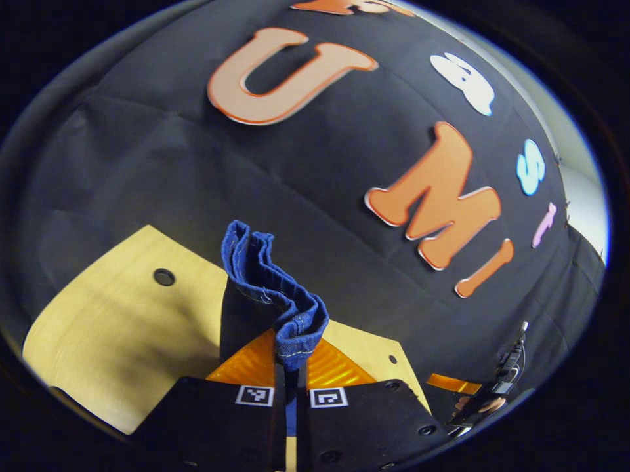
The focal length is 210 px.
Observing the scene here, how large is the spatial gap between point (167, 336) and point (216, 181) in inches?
14.91

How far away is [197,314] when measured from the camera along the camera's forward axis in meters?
0.355

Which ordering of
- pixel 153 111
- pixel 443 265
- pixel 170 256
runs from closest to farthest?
pixel 153 111 → pixel 170 256 → pixel 443 265

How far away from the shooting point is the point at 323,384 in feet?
0.230

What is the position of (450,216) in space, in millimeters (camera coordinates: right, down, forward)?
(342, -57, 446)

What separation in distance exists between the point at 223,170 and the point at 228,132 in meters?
0.098

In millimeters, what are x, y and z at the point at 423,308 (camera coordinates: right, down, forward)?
(390, 284, 630)

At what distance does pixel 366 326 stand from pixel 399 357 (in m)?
0.254

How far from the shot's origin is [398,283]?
570mm

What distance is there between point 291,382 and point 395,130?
461mm

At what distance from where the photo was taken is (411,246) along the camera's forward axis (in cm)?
49.9

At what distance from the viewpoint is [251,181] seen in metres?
0.422

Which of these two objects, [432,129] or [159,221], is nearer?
[432,129]

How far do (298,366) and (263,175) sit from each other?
41.0cm

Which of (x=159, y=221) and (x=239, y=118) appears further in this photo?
(x=159, y=221)

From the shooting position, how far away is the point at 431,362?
2.375 feet

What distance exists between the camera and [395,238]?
0.488 m

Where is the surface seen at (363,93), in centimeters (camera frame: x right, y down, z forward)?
(10.6, -31.8, 31.6)

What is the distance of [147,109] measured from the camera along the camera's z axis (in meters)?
0.272

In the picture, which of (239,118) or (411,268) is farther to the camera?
(411,268)

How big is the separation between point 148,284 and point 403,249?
1.965ft

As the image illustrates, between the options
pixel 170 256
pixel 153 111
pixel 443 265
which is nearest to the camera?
pixel 153 111

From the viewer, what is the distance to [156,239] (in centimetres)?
44.0
